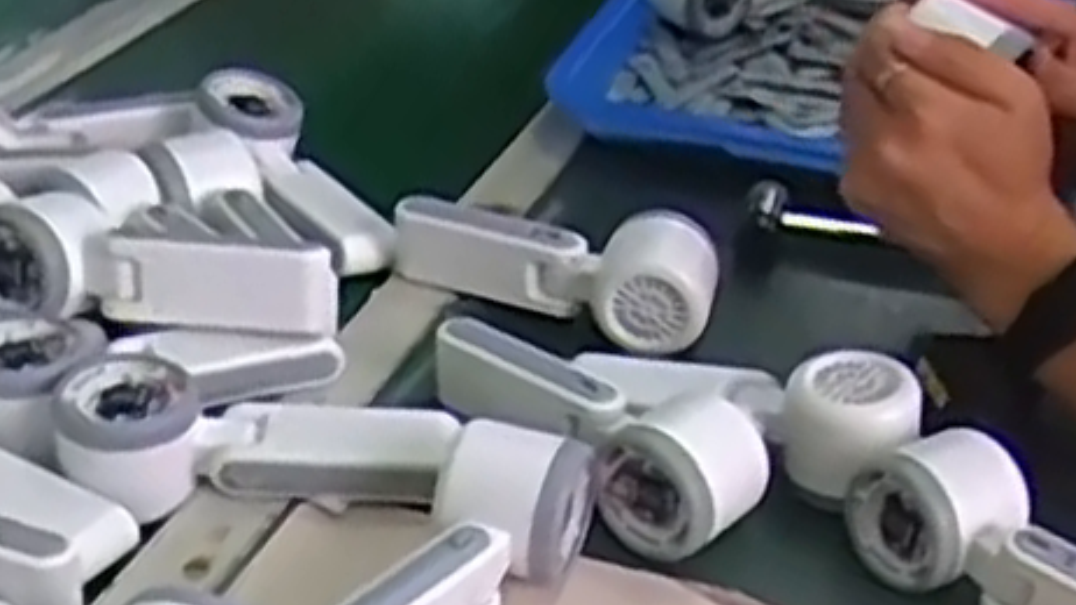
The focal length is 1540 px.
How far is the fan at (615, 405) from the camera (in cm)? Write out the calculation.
Endpoints: (441, 403), (772, 464)
Real span ≈ 14.8 cm
Span in pixels = √((772 - 441)² + (464 - 403)²) = 337 px
Depth = focal length · real span / span in pixels = 1540 · 14.8 / 337 = 67.6 cm
